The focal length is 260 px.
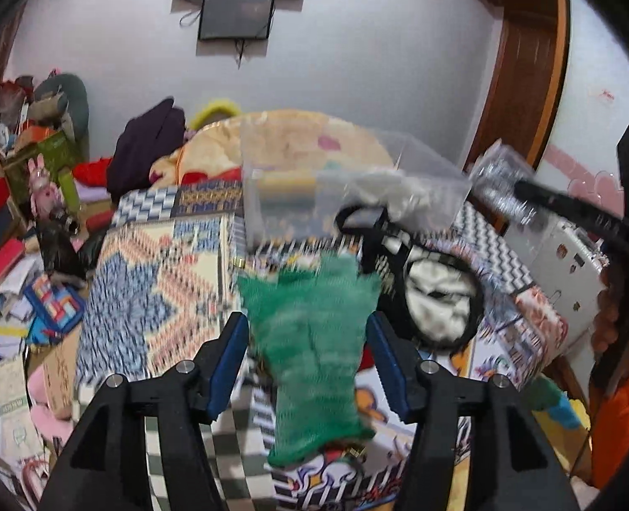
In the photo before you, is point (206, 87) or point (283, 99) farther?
point (283, 99)

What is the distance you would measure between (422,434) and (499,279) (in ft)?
0.931

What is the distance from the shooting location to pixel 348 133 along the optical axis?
0.332 meters

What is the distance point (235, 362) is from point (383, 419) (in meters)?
0.108

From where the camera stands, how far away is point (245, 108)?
1.339 m

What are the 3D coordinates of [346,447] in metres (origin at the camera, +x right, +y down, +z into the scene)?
(0.019, 0.114, 0.120)

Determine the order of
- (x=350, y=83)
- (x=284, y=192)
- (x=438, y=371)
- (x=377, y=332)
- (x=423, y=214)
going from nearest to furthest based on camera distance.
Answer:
(x=438, y=371) < (x=377, y=332) < (x=284, y=192) < (x=423, y=214) < (x=350, y=83)

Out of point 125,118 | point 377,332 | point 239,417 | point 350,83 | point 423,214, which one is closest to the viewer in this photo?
point 377,332

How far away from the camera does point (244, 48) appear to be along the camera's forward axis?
3.506ft

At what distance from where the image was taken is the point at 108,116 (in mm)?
1009

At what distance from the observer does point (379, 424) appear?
0.132 metres

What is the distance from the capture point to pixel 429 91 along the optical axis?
5.063 feet

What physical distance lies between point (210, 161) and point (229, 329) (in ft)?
2.162

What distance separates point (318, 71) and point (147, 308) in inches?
64.79

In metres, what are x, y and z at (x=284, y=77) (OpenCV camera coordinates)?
(-0.173, -1.082, 1.269)

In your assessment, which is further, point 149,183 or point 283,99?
point 283,99

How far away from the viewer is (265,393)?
0.140m

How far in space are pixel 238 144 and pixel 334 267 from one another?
706 mm

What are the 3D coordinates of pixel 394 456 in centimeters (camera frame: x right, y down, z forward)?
(5.0, 12.5, 11.6)

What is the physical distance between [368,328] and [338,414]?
47mm

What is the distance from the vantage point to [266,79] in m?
1.252

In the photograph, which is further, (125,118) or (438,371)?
(125,118)

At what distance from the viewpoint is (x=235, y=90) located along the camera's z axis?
1.240 m
